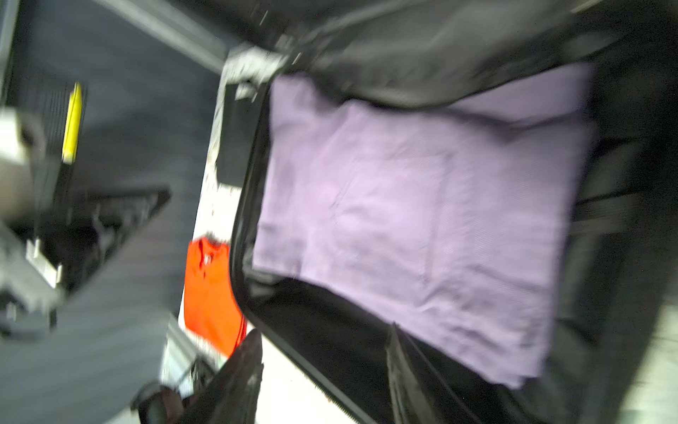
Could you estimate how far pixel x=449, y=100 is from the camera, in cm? Roughly 25.7 centimeters from the viewpoint.
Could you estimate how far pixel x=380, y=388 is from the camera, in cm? Roughly 24.8 centimeters from the viewpoint.
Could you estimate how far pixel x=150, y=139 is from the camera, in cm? Roughly 61.4 centimeters from the viewpoint.
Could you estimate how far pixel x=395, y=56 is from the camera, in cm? Roughly 23.1 centimeters from the viewpoint.
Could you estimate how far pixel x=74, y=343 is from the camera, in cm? Roughly 55.4 centimeters from the viewpoint.
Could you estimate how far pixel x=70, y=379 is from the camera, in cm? Roughly 55.6 centimeters from the viewpoint.
